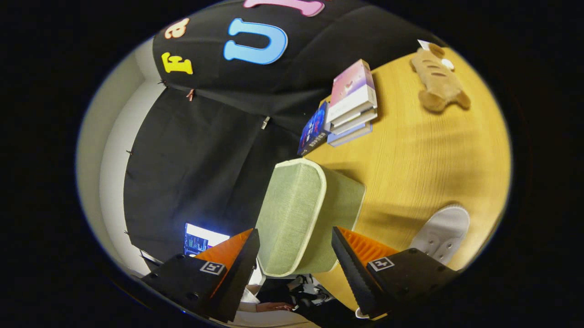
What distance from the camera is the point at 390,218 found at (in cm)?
22.8

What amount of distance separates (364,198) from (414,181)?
12.8 centimetres

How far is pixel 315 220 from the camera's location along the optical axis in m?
0.246

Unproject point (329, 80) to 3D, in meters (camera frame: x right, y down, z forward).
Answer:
(0.159, -0.496, 0.593)

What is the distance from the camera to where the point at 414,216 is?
7.19 inches

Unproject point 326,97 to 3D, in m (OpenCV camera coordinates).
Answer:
(0.166, -0.456, 0.725)

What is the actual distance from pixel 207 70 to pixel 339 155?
961 mm

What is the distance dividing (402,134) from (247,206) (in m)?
1.015

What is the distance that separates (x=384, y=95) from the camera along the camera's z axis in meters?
0.329

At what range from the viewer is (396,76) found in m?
0.284

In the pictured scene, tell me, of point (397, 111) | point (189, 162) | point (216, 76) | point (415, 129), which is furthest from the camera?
point (189, 162)

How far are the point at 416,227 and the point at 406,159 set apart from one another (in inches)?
5.94

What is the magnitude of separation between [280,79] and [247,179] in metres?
0.766

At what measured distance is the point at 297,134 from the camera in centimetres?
111.1

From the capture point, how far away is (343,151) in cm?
43.7

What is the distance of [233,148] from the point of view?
0.980 m

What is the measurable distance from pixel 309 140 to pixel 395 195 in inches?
15.69

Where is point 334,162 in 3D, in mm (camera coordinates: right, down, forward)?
(121, -27, 467)

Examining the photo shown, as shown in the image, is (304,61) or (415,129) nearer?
(415,129)

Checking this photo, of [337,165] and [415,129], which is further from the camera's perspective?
[337,165]

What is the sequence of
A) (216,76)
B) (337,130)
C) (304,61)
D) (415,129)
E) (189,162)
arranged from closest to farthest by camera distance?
(415,129) → (337,130) → (304,61) → (216,76) → (189,162)

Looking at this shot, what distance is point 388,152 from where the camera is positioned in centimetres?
28.7
